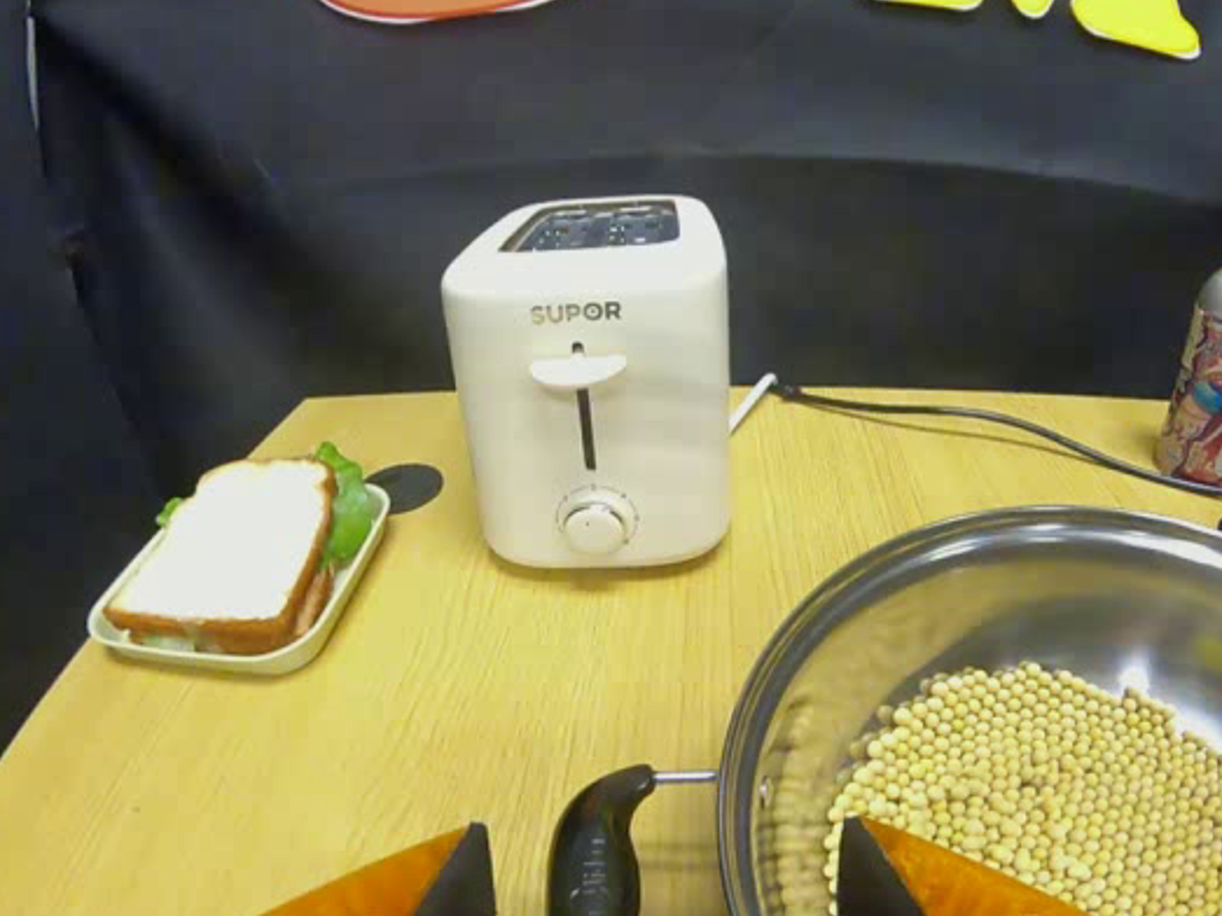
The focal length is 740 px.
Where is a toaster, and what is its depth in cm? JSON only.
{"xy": [582, 288], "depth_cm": 25.6}
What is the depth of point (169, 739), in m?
0.243
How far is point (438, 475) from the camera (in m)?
0.409
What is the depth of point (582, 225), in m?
0.347
